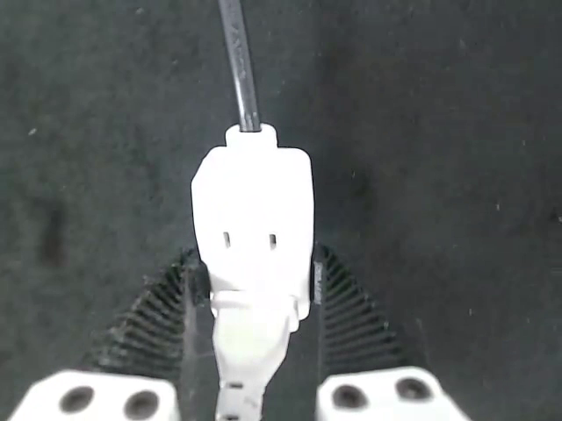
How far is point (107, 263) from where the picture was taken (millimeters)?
Roughly 151 mm.
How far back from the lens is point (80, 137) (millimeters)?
Roughly 135 mm.
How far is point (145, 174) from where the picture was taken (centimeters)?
Roughly 14.0 cm.
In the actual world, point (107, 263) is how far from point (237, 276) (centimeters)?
Roughly 6.3 cm.
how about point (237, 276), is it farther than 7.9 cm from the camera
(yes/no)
Yes.
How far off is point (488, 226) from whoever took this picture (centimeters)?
Roughly 15.4 cm.
